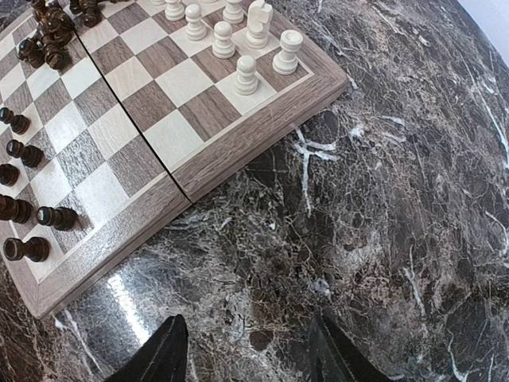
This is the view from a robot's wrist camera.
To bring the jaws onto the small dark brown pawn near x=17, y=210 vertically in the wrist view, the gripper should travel 0.018 meters up.
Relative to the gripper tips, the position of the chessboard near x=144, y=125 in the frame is higher.
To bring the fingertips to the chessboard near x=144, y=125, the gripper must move 0.067 meters to the left, 0.055 meters up and 0.103 meters forward.
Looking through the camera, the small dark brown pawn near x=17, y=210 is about 0.135 meters away.
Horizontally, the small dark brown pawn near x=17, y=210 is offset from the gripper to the left.
